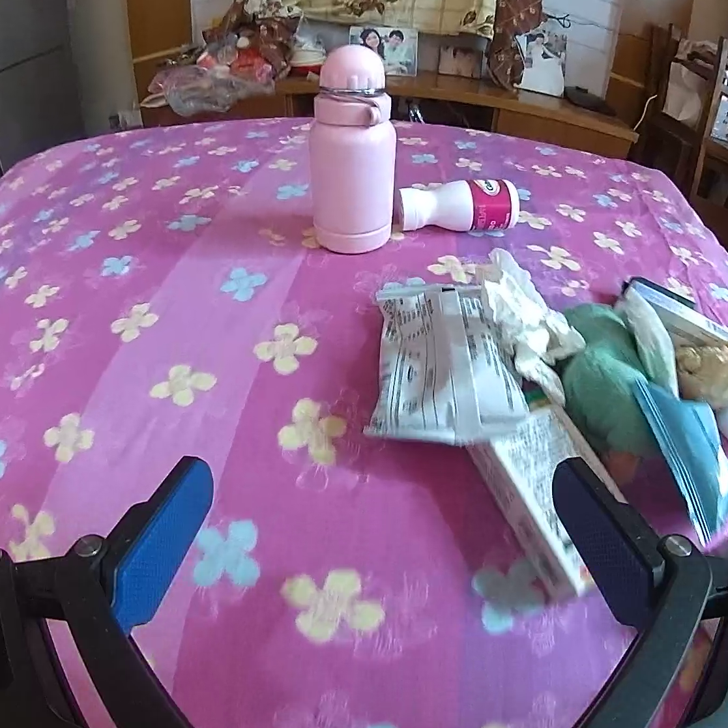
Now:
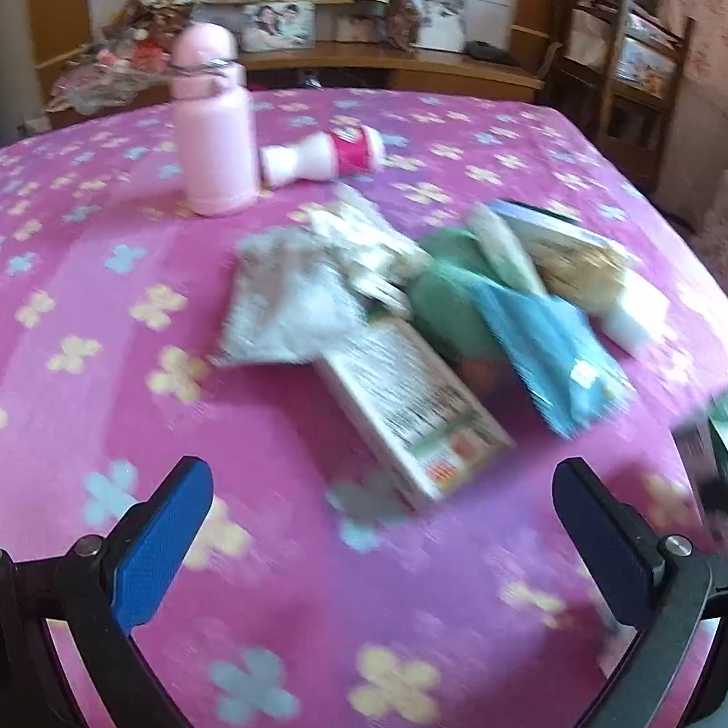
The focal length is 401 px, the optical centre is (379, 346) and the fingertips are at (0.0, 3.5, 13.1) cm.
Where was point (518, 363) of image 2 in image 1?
[675, 469]
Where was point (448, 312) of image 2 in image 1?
[605, 404]
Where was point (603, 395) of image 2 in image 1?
out of view
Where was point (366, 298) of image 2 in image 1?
[525, 380]
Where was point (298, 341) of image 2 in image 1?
[462, 422]
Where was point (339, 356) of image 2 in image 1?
[504, 443]
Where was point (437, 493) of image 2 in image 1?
[583, 588]
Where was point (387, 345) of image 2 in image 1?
[545, 432]
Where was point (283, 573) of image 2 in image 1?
[414, 651]
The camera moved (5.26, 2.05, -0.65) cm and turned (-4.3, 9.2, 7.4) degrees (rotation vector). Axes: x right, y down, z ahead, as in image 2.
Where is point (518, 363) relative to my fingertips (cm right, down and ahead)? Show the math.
Same point in image 1: (675, 469)
Lens distortion: too large to triangulate
Estimated depth ≈ 16.6 cm
Right of the camera ≈ 6.0 cm
Down from the camera ≈ 0.7 cm
Offset = (right, down, depth) - fingertips = (6.0, 0.7, 16.6) - (0.0, 3.5, 13.1) = (6.0, -2.8, 3.5) cm
Between the fingers? no
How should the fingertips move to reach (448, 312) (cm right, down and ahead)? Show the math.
Same point in image 1: (605, 404)
Lens distortion: too large to triangulate
Estimated depth ≈ 20.2 cm
Right of the camera = (x - centre x) · depth / focal length = (448 - 379) · 20.2 / 401 = 3.5 cm
Down from the camera = (y - centre y) · depth / focal length = (312 - 346) · 20.2 / 401 = -1.7 cm
Offset = (right, down, depth) - fingertips = (3.5, -1.7, 20.2) - (0.0, 3.5, 13.1) = (3.5, -5.2, 7.1) cm
Between the fingers? no
